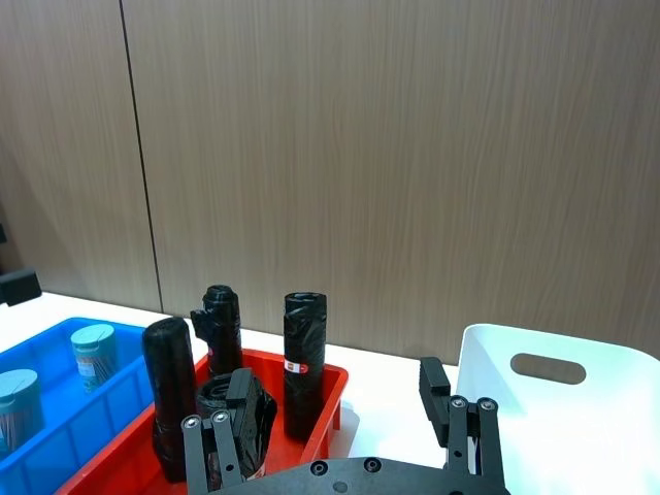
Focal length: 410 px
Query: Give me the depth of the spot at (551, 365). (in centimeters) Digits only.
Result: 55.6
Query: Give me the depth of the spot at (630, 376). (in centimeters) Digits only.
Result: 42.6
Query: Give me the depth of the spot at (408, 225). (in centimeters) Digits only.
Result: 55.5
